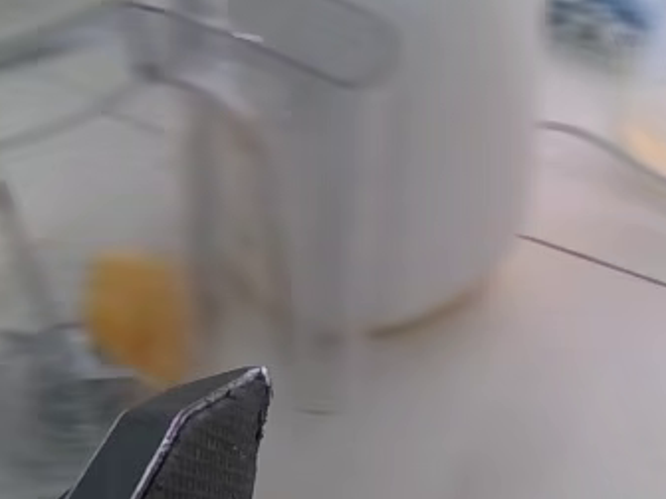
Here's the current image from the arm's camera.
> For this image, determine the depth of point <115, 492>.
2.6 inches
> In the actual world, point <205, 456> is how far from point <197, 402>?
0.2 inches
> So how far away from us is point <197, 402> in this picture?
3.2 inches
